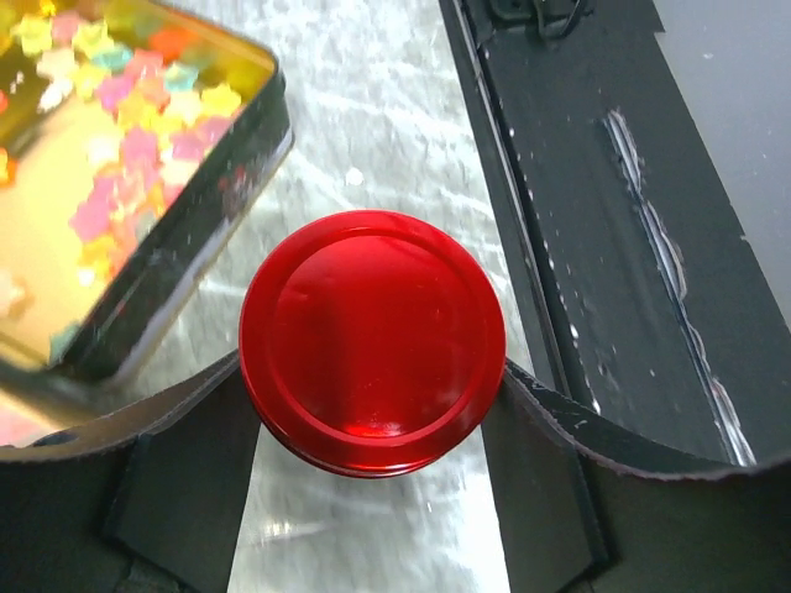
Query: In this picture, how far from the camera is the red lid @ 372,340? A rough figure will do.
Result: About 0.11 metres from the camera.
